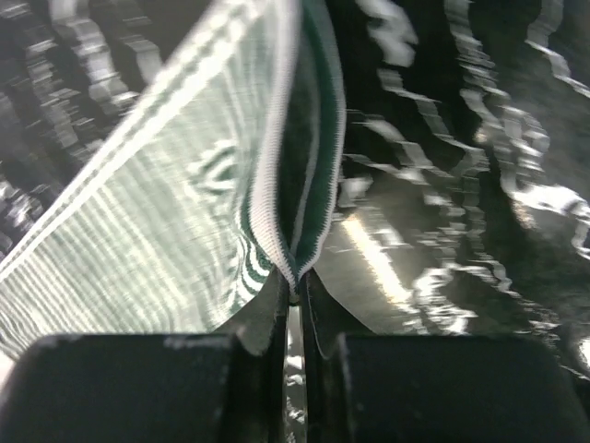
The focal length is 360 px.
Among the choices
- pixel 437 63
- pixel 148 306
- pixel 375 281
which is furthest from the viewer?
pixel 148 306

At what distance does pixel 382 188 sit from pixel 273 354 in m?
0.15

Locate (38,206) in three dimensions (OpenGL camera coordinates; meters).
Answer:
(-0.266, 0.020, -0.364)

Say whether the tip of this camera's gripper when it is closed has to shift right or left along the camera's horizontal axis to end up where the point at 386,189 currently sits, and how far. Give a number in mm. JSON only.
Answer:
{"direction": "right", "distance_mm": 55}

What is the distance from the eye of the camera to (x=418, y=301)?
0.24 metres

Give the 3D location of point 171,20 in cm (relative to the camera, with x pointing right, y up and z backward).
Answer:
(-8.1, 13.0, -22.8)

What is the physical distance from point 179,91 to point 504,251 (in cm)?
22.9

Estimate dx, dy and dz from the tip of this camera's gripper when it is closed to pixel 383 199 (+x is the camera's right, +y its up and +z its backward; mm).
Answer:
(54, 35, -73)

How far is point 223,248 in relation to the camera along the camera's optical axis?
10.85 inches

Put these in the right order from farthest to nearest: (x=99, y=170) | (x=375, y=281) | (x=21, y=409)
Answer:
1. (x=99, y=170)
2. (x=375, y=281)
3. (x=21, y=409)

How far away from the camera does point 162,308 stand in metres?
0.33

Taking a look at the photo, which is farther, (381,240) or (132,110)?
(132,110)

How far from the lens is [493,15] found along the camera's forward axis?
16.6cm

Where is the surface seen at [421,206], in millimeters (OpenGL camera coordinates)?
(73, 11, -215)

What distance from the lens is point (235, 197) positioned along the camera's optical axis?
0.837 feet

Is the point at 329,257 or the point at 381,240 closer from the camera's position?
the point at 381,240

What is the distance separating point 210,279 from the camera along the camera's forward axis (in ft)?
0.96

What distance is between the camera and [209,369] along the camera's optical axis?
41mm

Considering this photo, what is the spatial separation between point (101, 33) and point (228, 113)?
0.11 metres

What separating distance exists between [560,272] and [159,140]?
0.27 meters

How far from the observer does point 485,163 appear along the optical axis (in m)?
0.19

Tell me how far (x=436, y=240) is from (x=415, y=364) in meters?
0.20

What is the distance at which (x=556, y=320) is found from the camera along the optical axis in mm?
212

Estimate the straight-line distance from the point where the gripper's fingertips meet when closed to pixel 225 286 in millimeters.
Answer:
155

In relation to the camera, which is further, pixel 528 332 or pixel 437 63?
pixel 528 332

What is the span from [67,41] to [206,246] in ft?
0.60

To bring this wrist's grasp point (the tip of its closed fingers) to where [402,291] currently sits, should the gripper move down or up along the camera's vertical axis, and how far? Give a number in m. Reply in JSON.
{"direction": "down", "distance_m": 0.025}
